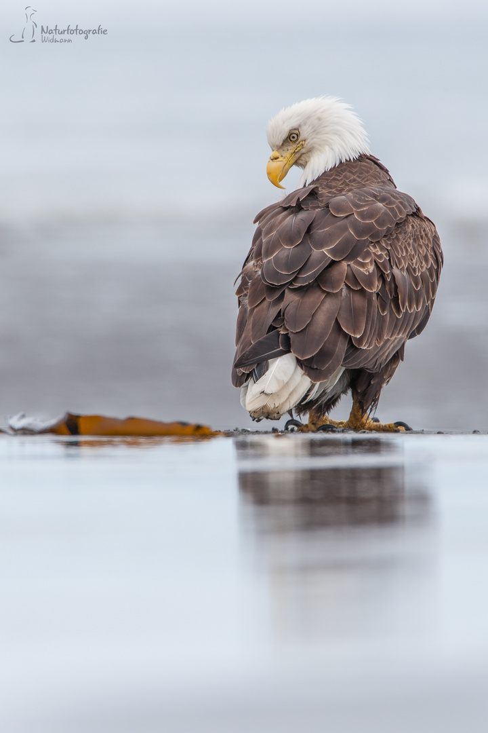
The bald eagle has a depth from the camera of 257 cm.
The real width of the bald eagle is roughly 42 cm.
